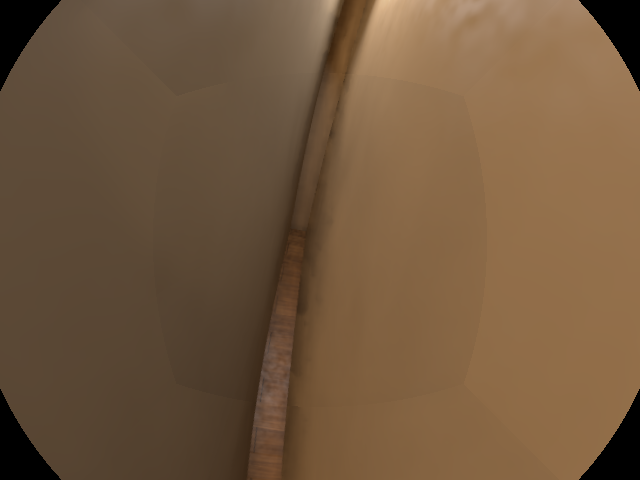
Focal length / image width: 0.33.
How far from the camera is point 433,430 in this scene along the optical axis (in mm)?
72

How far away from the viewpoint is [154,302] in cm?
7.4

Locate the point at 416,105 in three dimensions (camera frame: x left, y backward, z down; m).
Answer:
(-0.098, -0.171, -0.137)

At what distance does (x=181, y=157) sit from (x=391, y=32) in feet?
1.506

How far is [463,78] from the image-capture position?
0.316 ft

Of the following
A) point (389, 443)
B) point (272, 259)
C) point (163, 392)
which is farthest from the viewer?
point (272, 259)

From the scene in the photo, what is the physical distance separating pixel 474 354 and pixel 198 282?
0.547ft

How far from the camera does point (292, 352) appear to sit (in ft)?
3.375

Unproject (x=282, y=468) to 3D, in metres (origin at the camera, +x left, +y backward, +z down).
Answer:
(0.162, -0.525, 0.990)

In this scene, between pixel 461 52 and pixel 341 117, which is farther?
pixel 341 117

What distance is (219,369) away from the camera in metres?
0.188

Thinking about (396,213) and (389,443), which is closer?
(389,443)

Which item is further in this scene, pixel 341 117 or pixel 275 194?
pixel 341 117

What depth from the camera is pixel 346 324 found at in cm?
27.6

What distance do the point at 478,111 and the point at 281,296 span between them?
139.9 cm

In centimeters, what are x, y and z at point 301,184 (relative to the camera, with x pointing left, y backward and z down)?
(15.4, -172.0, -46.1)

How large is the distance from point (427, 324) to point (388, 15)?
2.011ft

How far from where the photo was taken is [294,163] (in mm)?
770

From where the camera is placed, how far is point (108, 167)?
0.123 feet

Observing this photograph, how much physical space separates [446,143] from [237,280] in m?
0.254

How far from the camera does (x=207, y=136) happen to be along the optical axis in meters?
0.096

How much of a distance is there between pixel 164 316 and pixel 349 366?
0.215 metres

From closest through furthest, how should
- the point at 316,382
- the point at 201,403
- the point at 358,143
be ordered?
the point at 201,403
the point at 316,382
the point at 358,143
